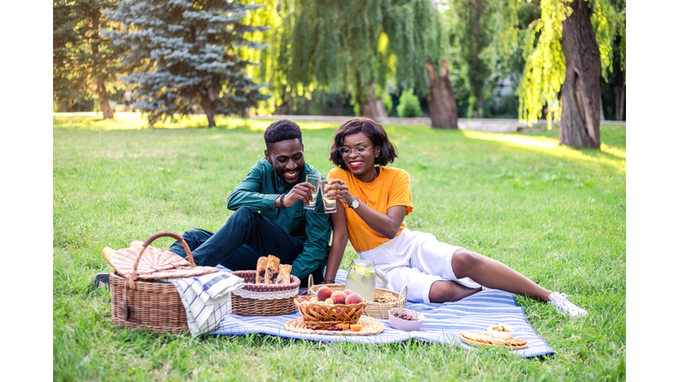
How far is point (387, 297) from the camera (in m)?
2.881
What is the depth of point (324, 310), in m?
2.463
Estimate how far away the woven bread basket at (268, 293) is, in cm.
265.8
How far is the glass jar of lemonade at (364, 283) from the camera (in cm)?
272.3
